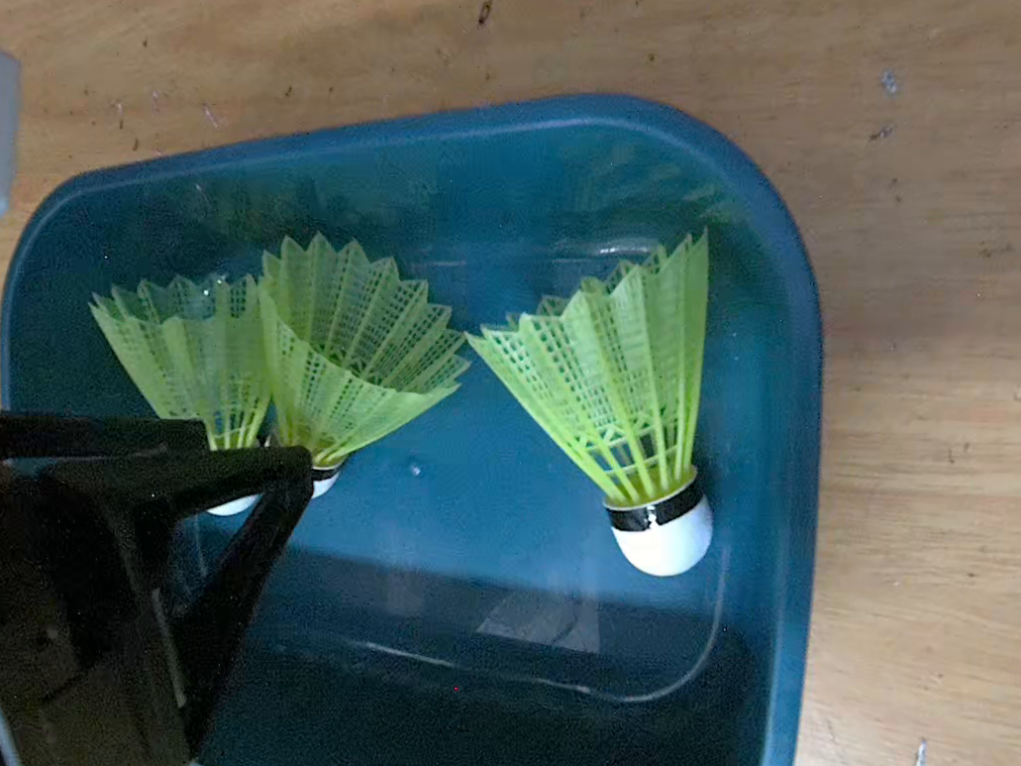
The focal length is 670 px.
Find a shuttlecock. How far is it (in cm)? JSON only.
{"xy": [597, 363], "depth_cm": 15.2}
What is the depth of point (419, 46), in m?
0.217
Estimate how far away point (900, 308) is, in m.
0.167
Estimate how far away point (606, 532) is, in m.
0.199
